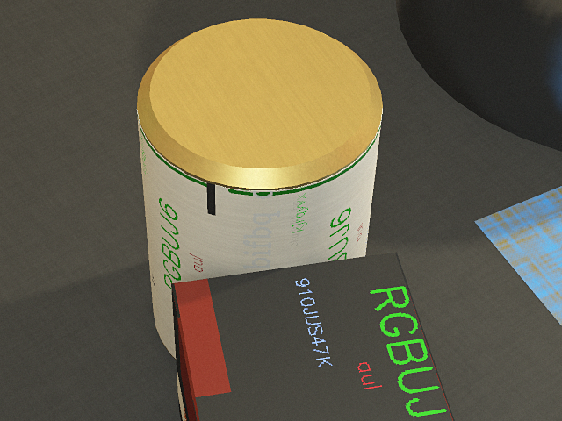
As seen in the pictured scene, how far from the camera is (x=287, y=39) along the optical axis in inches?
15.38

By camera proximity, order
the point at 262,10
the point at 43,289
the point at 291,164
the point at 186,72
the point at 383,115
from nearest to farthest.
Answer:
the point at 291,164 → the point at 186,72 → the point at 43,289 → the point at 383,115 → the point at 262,10

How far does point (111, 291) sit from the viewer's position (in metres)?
0.461

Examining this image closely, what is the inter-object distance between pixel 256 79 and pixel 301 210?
1.74 inches

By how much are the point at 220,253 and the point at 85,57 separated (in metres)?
0.201

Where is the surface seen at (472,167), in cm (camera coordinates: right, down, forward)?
(7.8, -1.7, 50.9)

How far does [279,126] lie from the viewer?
364 millimetres

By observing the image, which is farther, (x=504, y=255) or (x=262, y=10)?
(x=262, y=10)

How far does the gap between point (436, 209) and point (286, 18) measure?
129mm

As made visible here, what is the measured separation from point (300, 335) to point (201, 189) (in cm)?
5.1

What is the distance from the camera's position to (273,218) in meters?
0.363

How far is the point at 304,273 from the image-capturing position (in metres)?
0.378

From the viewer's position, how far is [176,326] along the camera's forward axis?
1.231 feet

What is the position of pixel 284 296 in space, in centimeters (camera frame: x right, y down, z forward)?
(0.1, 2.5, 37.2)

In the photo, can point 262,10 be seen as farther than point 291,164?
Yes

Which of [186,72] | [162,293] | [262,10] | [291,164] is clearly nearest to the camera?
[291,164]

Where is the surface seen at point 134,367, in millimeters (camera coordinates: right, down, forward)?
(-51, 55, 439)

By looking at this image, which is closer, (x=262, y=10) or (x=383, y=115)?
(x=383, y=115)

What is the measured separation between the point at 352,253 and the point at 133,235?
0.373 ft

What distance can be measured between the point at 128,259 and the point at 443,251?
0.393 ft

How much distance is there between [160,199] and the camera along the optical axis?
1.240ft

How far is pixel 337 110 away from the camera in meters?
0.370

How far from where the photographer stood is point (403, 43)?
0.560 m
